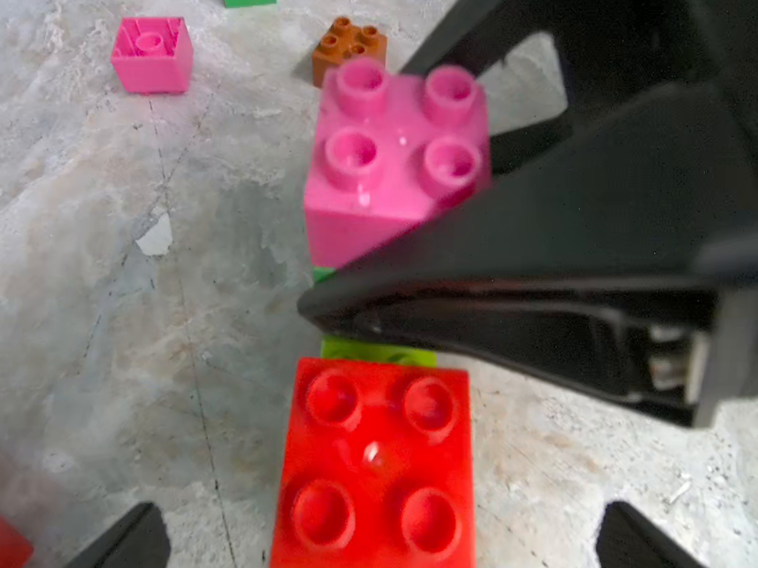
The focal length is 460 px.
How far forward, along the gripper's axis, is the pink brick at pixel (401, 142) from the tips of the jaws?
0.8 in.
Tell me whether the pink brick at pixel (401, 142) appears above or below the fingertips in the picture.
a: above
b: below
a: above
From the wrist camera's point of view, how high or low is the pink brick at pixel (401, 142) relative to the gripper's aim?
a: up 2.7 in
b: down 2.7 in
a: up 2.7 in
